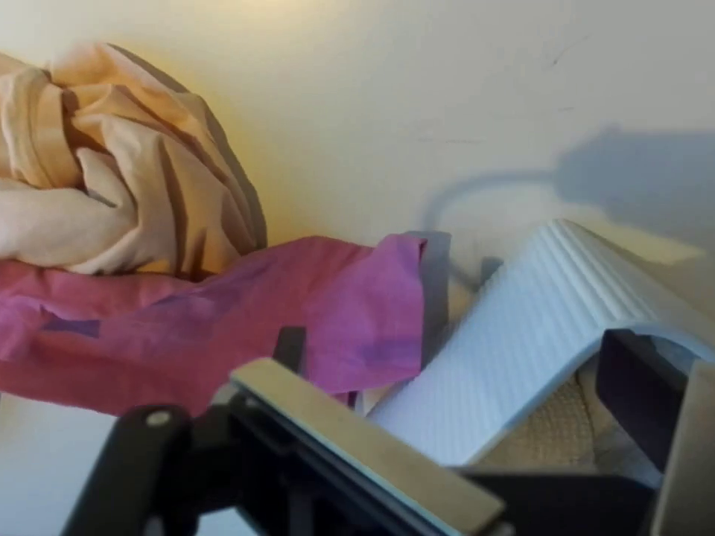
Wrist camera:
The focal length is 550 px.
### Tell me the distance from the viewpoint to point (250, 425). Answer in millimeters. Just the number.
104

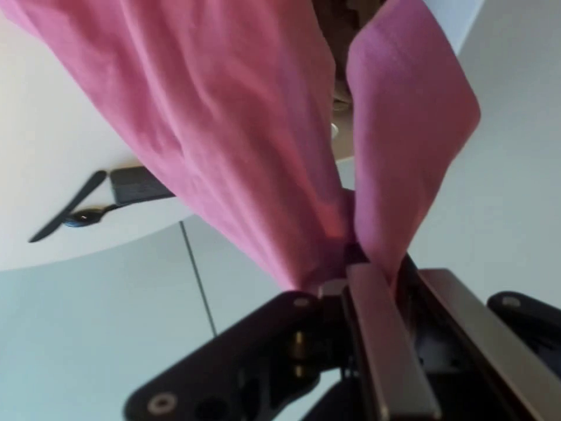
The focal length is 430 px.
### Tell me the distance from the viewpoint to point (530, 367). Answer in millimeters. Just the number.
85

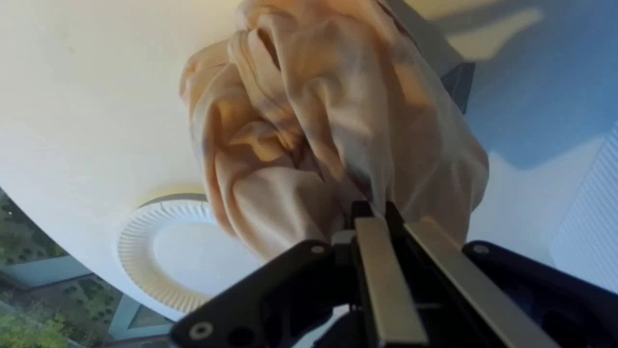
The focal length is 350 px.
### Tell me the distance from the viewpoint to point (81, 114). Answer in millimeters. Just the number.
350

